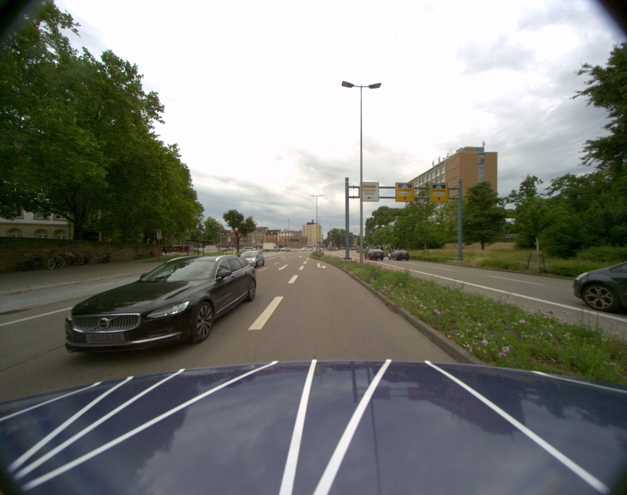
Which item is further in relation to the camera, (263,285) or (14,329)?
(263,285)

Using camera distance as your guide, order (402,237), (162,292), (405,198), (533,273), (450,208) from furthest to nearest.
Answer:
(450,208), (402,237), (405,198), (533,273), (162,292)

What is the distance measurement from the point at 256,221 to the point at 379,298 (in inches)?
2228

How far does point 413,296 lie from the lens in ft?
20.0

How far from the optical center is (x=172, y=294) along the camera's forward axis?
3855 millimetres

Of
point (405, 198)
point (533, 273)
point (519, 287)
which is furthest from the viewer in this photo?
point (405, 198)

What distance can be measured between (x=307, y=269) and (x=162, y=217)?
1743 centimetres

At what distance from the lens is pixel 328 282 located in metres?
10.6

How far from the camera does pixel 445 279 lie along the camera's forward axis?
11.3 m

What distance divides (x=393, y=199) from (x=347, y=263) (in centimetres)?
718

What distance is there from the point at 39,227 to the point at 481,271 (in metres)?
64.6

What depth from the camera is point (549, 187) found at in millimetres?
28681

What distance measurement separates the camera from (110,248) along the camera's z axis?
2350cm

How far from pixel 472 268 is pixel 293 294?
649 inches

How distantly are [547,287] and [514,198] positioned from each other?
31.5 metres

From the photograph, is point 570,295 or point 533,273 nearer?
point 570,295

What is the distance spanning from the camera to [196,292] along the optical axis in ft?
13.7

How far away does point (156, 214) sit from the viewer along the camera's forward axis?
78.0ft

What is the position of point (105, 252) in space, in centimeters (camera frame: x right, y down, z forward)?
(-2149, 30, 2258)

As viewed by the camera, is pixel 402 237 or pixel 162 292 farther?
pixel 402 237

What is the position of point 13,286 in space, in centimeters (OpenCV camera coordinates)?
(-1354, 162, 988)

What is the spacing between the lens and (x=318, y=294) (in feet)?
25.9

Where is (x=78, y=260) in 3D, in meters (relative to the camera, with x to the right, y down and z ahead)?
(-19.88, 0.89, 18.54)
